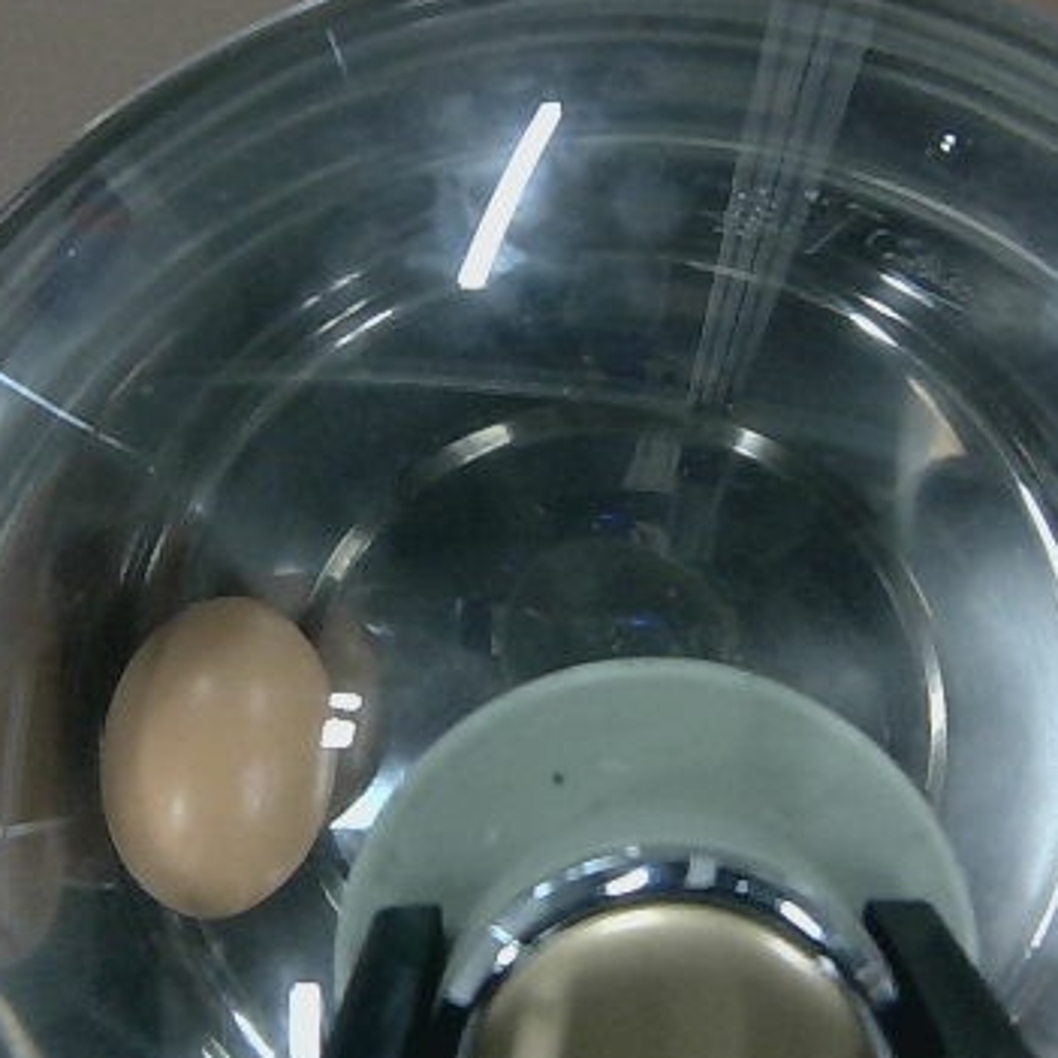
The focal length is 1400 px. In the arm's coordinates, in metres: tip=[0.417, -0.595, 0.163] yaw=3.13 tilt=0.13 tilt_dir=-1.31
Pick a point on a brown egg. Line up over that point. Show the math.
Brown egg: at (215, 761)
Spot straight below the gripper: (648, 981)
Offset right in the picture ≈ -0.074 m
Offset up in the picture ≈ 0.010 m
Picture right, in the arm's axes = (cos(yaw), sin(yaw)) = (cos(3.13), sin(3.13)) = (-1.000, 0.012)
Picture up, in the arm's axes = (-sin(yaw), cos(yaw)) = (-0.012, -1.000)
Move = offset right · picture right + offset up · picture up = -0.074 · (-1.000, 0.012) + 0.010 · (-0.012, -1.000) = (0.074, -0.011) m
Target = tip + move = (0.417, -0.595) + (0.074, -0.011) = (0.491, -0.606) m
Distance to move = √(0.074² + (-0.011)²) = 0.075 m
Lined up to begin with (within 0.02 m)? 0.075 ≥ 0.02, so no
